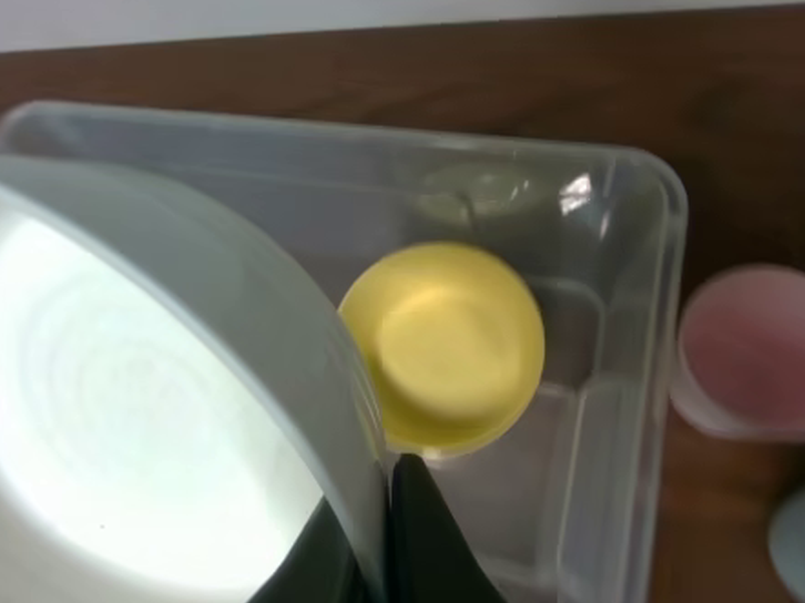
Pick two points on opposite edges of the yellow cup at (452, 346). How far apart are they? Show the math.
Actual size ≈ 11.1 cm
Edge pixels: (415, 247), (488, 441)
Apparent size = √((488 - 415)² + (441 - 247)²) = 207 px
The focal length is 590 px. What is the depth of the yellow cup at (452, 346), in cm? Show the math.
Depth = focal length × actual size / apparent size = 590 × 11.1 / 207 = 31.6 cm
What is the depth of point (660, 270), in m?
0.243
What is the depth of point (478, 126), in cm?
42.9
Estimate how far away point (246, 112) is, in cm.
48.3
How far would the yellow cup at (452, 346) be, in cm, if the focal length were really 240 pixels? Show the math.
Depth = focal length × actual size / apparent size = 240 × 11.1 / 207 = 12.9 cm
